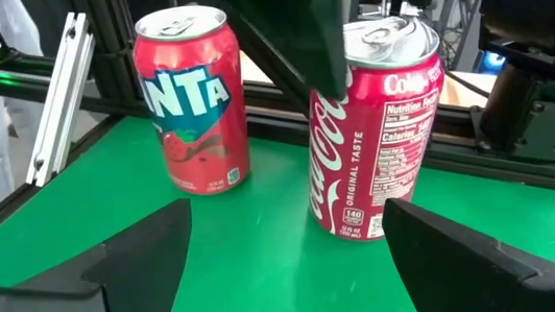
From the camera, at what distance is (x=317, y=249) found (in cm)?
21.8

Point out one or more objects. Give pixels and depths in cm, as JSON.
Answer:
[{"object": "Fanta can", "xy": [192, 97], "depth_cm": 19.7}, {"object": "Coke can", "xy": [375, 139], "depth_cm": 16.5}]

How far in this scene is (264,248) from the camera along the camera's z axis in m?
0.219

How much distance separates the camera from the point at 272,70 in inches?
10.40

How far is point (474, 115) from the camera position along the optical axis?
289 mm

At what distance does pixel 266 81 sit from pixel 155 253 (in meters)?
0.290

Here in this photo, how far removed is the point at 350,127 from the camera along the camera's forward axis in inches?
6.48

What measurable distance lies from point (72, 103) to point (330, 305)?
267 millimetres

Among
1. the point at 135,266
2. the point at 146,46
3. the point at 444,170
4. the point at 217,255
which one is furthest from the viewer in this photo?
the point at 444,170

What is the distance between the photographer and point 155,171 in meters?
0.281

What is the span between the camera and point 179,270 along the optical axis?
0.094 metres

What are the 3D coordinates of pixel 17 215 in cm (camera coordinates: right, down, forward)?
(-19.7, 4.5, 24.6)

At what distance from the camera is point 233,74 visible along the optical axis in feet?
0.681

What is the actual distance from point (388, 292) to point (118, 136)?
272mm

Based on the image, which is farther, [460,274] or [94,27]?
[94,27]

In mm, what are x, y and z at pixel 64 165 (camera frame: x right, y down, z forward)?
(-188, 8, 290)

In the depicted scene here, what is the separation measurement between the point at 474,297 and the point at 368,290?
13.3cm

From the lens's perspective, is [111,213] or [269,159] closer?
[111,213]
